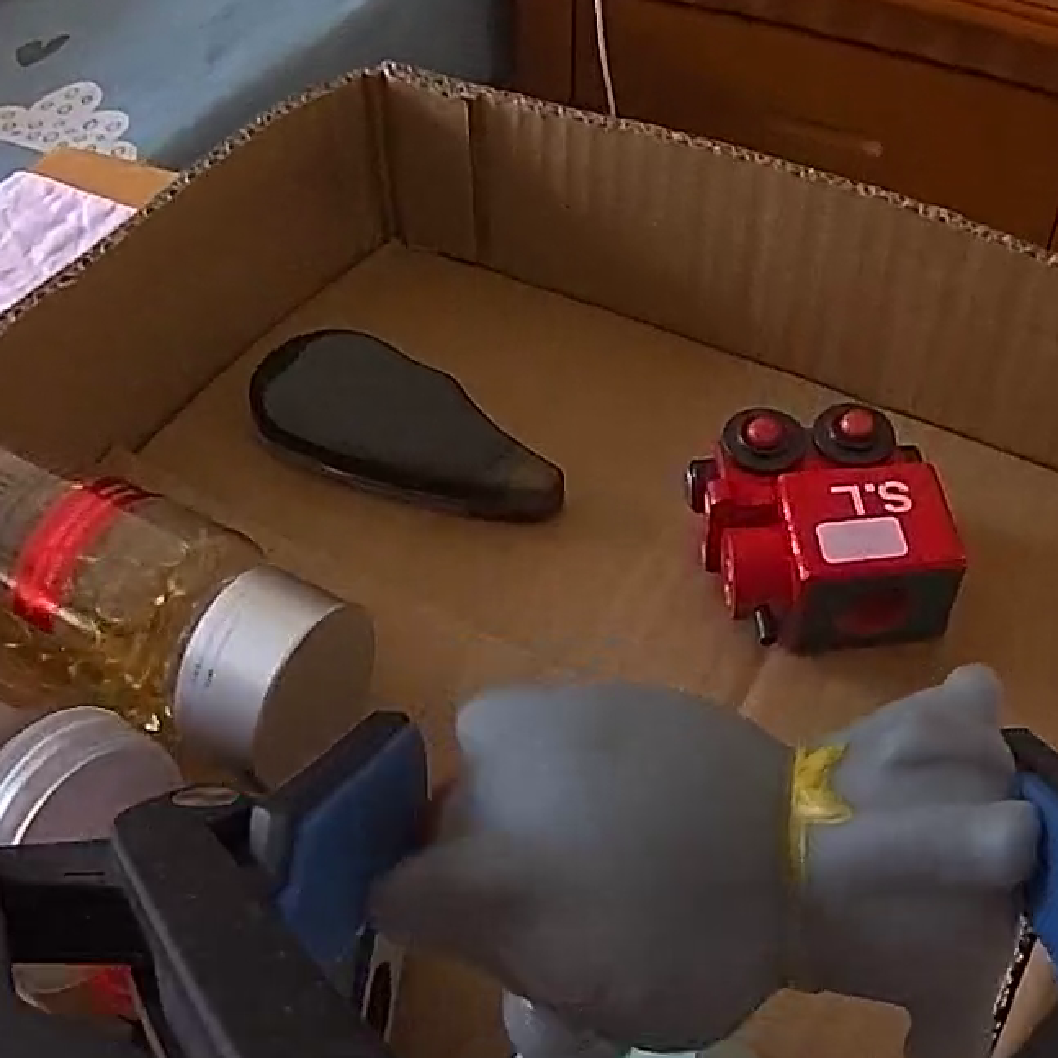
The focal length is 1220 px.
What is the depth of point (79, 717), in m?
0.188
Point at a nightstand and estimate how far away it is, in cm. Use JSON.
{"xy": [859, 22], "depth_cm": 77.6}
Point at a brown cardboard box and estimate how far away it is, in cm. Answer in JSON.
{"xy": [614, 288], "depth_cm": 34.1}
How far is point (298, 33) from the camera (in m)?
0.693
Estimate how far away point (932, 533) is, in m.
0.253
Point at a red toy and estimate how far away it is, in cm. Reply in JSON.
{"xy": [831, 538], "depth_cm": 25.1}
